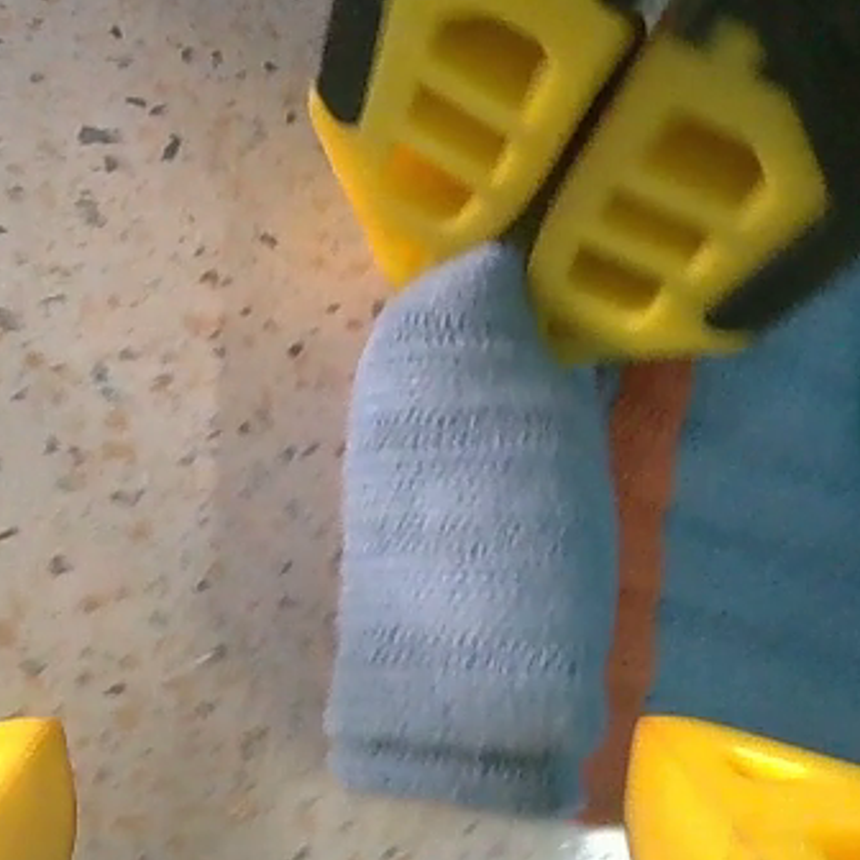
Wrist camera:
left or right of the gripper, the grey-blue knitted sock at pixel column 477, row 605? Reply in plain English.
From the hand's current position, the grey-blue knitted sock at pixel column 477, row 605 is to the right.
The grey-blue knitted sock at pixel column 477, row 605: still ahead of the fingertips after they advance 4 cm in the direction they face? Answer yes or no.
no
